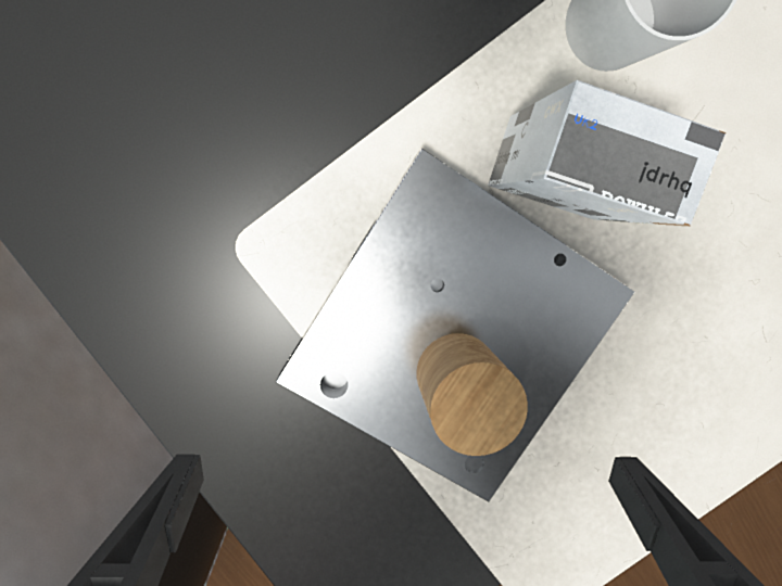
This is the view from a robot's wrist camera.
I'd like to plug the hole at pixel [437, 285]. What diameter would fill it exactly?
0.008 metres.
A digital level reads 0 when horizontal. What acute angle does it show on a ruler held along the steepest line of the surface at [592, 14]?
88 deg.
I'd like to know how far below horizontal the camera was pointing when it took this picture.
80 deg.
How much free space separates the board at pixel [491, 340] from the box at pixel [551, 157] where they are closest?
0.006 metres.
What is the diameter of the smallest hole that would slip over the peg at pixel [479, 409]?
0.049 metres.
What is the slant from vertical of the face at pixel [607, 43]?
2 deg.
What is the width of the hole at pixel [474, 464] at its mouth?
0.012 metres.
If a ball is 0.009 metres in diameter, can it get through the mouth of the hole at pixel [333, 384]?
Yes.
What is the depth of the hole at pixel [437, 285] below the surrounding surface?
0.006 metres.
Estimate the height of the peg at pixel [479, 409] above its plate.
0.059 metres.
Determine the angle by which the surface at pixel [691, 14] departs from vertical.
2 deg.
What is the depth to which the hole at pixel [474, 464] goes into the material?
0.003 metres.
